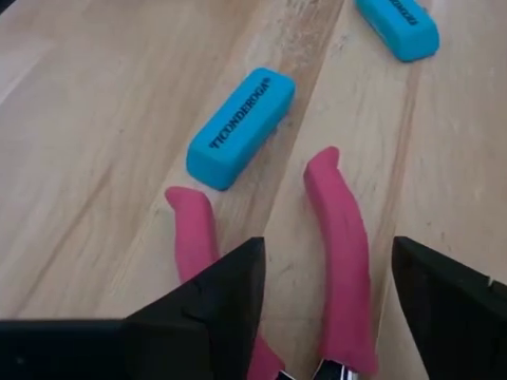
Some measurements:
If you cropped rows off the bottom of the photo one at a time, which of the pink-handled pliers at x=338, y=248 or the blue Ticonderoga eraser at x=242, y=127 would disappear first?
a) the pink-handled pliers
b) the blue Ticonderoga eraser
a
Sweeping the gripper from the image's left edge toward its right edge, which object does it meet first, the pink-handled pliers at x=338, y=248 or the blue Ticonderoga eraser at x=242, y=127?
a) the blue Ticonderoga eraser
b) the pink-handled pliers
a
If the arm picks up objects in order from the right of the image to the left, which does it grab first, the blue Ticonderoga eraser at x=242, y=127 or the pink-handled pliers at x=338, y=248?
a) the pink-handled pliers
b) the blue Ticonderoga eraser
a
